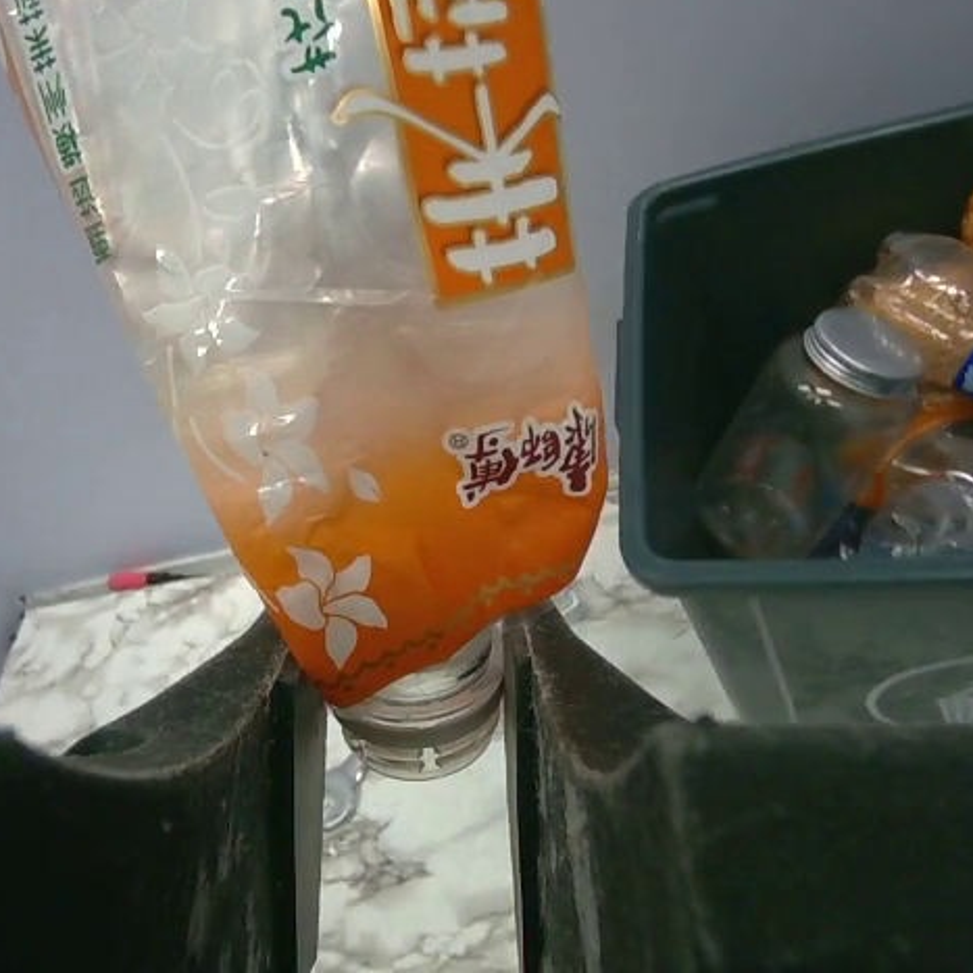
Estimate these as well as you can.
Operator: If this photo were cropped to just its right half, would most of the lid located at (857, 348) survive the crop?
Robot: Yes.
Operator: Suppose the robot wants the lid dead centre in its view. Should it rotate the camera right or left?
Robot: Right.
